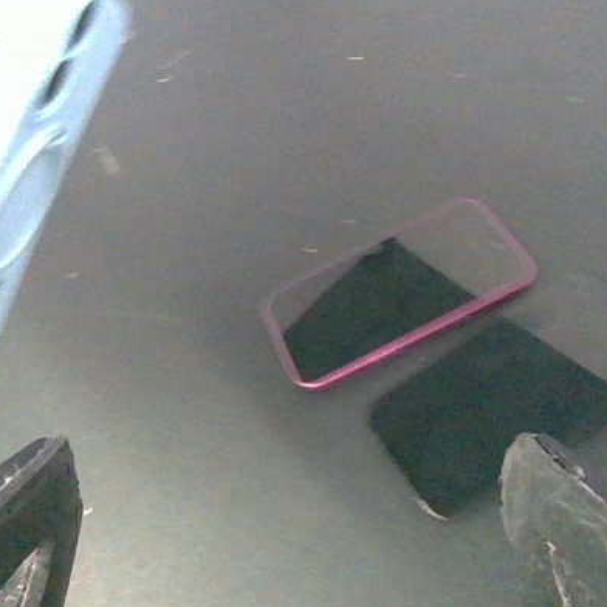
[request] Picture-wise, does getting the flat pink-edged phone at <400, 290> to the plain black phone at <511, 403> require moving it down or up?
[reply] down
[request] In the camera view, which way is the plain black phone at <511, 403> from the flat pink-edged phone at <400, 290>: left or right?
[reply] right
